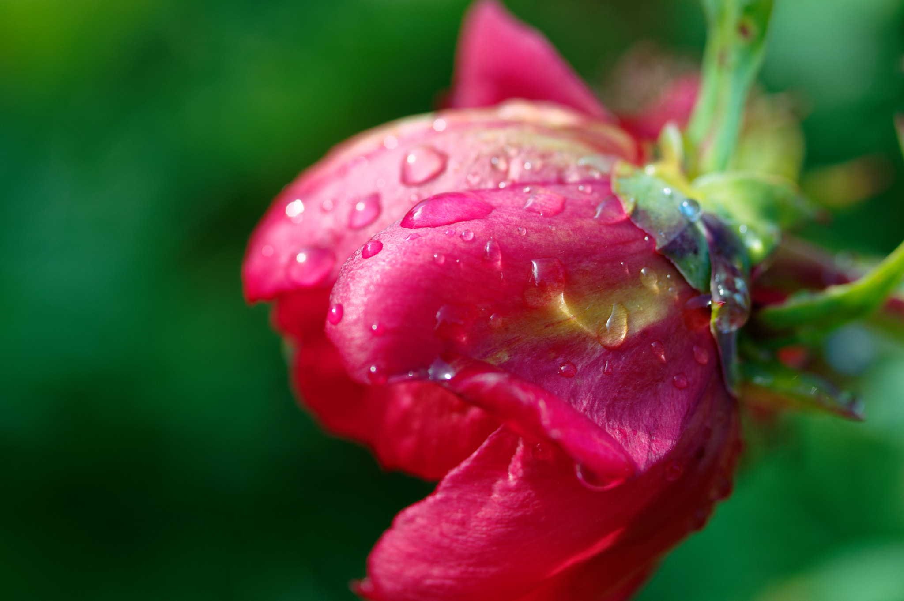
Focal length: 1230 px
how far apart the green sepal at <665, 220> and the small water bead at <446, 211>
Roughly 2.1 cm.
